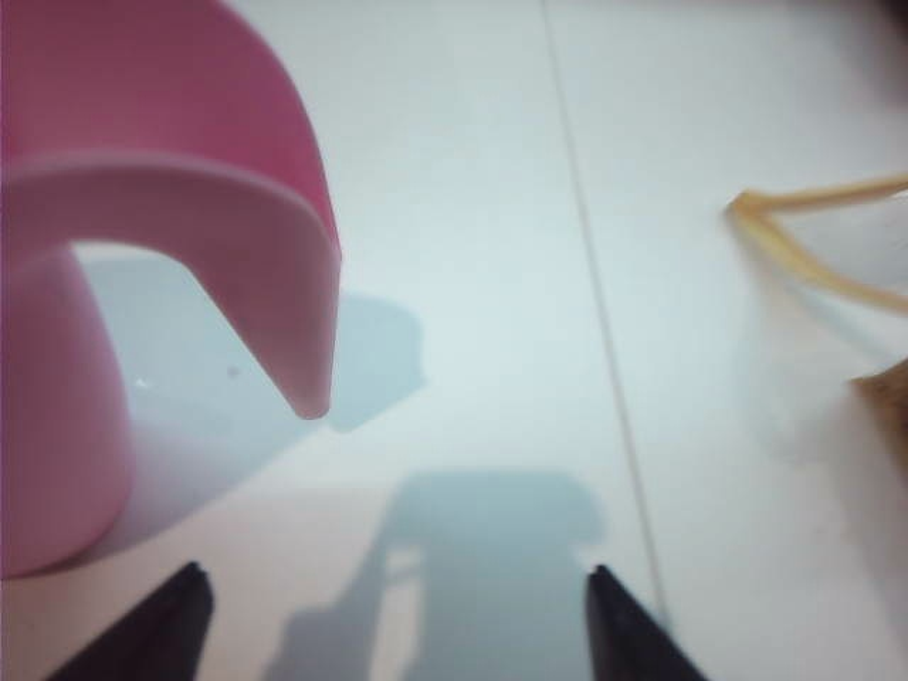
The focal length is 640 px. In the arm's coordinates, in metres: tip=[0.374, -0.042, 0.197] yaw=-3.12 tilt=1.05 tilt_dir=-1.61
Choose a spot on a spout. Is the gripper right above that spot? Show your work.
Spout: at (257, 247)
Spot straight below the gripper: (392, 651)
Offset right in the image ~ -0.032 m
Offset up in the image ~ 0.062 m
Image right, in the arm's axes = (cos(yaw), sin(yaw)) = (cos(-3.12), sin(-3.12)) = (-1.000, -0.022)
Image up, in the arm's axes = (-sin(yaw), cos(yaw)) = (0.022, -1.000)
Move = offset right * image right + offset up * image up = -0.032 * (-1.000, -0.022) + 0.062 * (0.022, -1.000) = (0.033, -0.061) m
New position = tip + move = (0.374, -0.042) + (0.033, -0.061) = (0.407, -0.103) m
Length of the move = sqrt(0.033**2 + (-0.061)**2) = 0.069 m
Lined up (within 0.02 m)? 0.069 >= 0.02, so no
